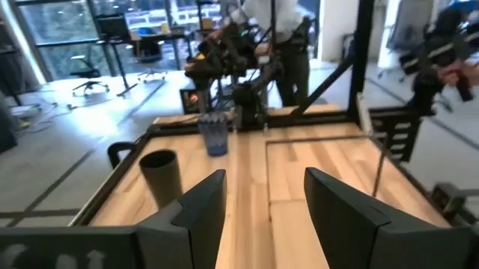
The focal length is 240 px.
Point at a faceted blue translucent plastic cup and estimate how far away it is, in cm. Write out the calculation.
Pixel: (212, 120)
Opposite edges: (212, 113), (214, 156)
Size in pixels = √((214 - 212)² + (156 - 113)²) = 43 px
Physical size ≈ 13.2 cm
Depth = focal length · physical size / size in pixels = 240 · 13.2 / 43 = 73.7 cm
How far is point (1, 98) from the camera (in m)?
2.745
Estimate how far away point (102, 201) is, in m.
0.590
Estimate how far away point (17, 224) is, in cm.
167.6
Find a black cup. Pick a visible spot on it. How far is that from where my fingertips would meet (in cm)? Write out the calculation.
Where the fingertips would meet: at (264, 179), depth ≈ 11.0 cm
Black cup: at (165, 190), depth ≈ 48.4 cm
Ahead = object depth - fingertip depth = 48.4 - 11.0 = 37.4 cm
Right of the fingertips ≈ -16.3 cm
Down from the fingertips ≈ 8.8 cm
Distance = √(ahead² + right² + down²) = √(37.4² + (-16.3)² + 8.8²) = 41.7 cm
